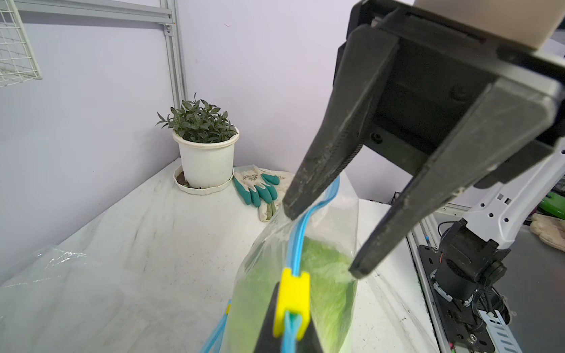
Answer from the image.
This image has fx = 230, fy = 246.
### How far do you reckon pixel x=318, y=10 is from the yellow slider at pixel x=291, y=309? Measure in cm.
About 64.0 cm.

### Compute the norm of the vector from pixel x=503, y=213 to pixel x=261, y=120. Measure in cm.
Roughly 59.5 cm.

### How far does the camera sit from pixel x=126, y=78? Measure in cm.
I'd say 54.8 cm.

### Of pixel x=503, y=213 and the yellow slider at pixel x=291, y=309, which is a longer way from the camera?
Pixel x=503, y=213 is further away.

